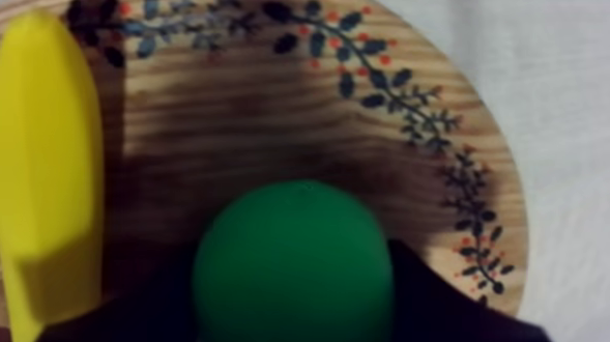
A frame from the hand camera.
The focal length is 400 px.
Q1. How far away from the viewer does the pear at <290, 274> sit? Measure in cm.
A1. 9.7

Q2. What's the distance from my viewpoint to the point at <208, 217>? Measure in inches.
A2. 5.6

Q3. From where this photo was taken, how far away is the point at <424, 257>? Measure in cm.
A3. 15.5

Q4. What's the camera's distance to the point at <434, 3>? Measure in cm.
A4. 12.6

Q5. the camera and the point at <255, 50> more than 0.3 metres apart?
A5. Nope

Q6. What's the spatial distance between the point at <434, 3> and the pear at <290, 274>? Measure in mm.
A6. 101

